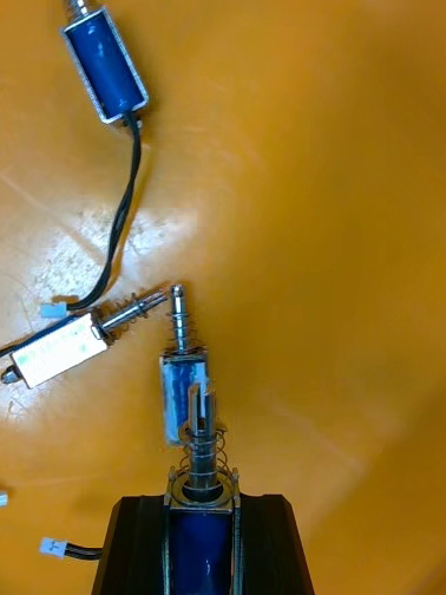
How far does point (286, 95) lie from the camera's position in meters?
0.15

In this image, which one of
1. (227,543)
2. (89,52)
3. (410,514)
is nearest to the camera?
(227,543)

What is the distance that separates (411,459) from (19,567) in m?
0.15

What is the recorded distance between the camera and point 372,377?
169mm

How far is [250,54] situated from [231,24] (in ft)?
0.04

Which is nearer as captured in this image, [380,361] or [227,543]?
[227,543]

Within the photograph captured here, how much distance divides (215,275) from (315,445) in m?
0.07

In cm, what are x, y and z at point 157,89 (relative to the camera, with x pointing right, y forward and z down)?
(-2.1, 14.7, -6.7)

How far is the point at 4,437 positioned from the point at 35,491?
2.4 centimetres

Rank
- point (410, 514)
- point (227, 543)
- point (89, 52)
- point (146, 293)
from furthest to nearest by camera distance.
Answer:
point (410, 514) > point (146, 293) > point (89, 52) > point (227, 543)

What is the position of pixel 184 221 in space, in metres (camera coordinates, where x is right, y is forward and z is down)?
(-0.013, 0.155, -0.026)

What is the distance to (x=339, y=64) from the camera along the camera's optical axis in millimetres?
149

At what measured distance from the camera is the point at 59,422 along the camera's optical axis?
16.5cm

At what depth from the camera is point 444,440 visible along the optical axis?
175 millimetres

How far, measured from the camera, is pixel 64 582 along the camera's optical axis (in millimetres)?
177

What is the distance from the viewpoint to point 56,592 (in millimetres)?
178

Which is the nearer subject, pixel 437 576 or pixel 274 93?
pixel 274 93

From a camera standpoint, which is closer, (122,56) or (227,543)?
(227,543)

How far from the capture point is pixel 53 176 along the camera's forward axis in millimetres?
150

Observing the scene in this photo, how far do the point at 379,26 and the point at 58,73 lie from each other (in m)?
0.10

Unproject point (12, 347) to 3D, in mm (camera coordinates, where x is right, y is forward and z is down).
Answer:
(-70, 152, 17)

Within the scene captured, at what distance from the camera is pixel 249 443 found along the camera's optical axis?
0.17 m

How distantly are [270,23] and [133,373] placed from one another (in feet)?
0.41
